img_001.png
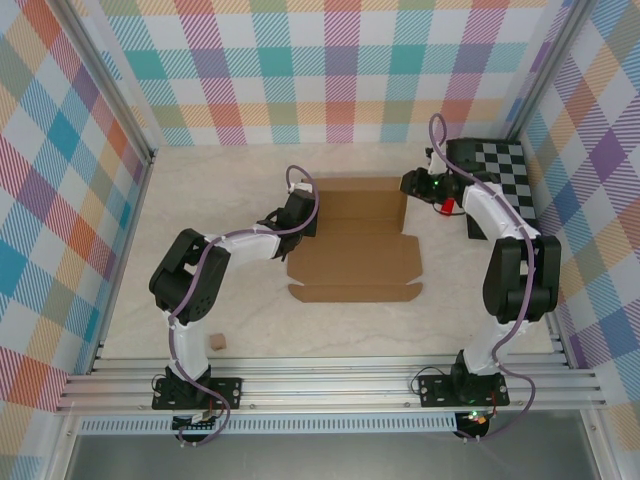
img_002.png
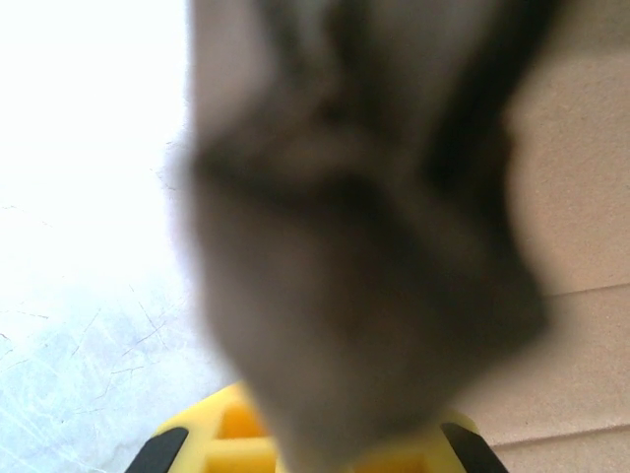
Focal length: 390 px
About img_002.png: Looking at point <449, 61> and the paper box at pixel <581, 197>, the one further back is point <449, 61>.
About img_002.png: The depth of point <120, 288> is 17.5 centimeters.
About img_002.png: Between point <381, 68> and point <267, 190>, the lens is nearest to point <267, 190>.
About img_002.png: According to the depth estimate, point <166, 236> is 18.4 centimeters from the camera.
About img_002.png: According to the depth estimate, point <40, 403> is 15.6 centimeters from the camera.
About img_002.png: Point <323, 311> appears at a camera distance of 16.1 centimeters.
